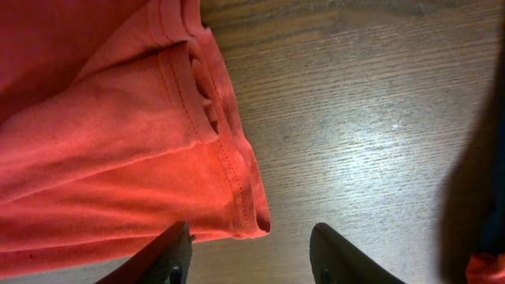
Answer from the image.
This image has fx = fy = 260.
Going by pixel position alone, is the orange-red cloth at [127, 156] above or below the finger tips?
above
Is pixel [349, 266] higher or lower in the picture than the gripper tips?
lower
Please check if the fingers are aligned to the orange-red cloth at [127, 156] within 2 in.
no
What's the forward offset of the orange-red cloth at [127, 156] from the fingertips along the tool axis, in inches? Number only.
2.4
